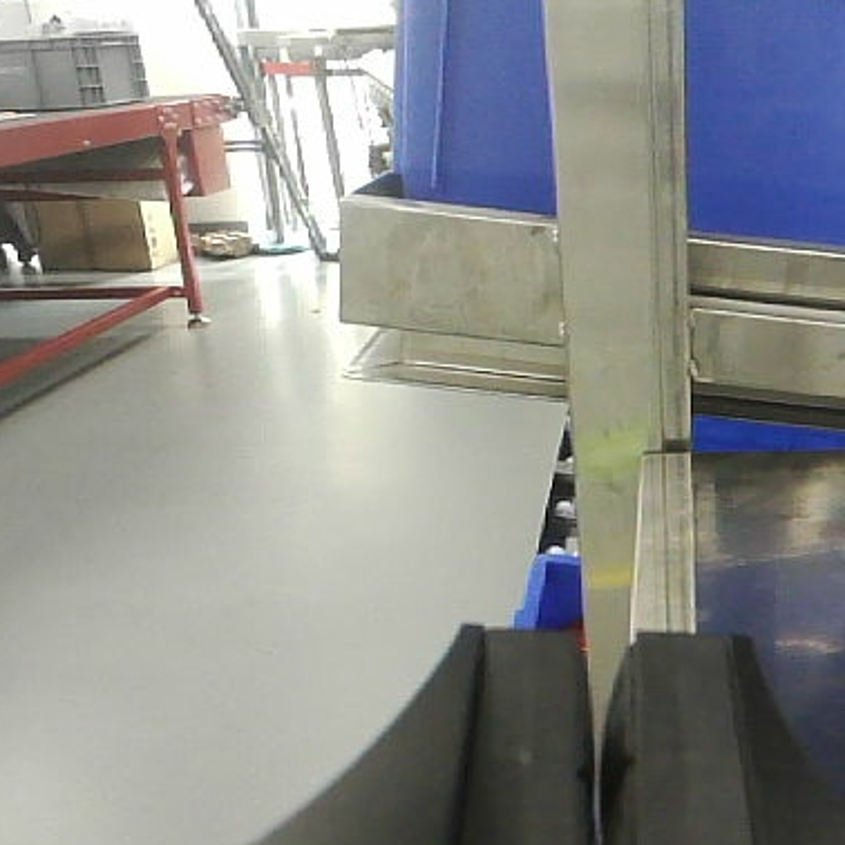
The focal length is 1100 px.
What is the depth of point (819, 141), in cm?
65.1
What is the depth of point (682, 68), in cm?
51.3
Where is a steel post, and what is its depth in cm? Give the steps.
Location: (618, 226)
Edge pixels: (567, 352), (687, 344)
Span in the image = √((687 − 567)² + (352 − 344)²) = 120 px
Real span ≈ 6.2 cm
Depth = focal length × real span / span in the image = 1100 × 6.2 / 120 = 56.8 cm
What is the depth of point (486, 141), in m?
0.637
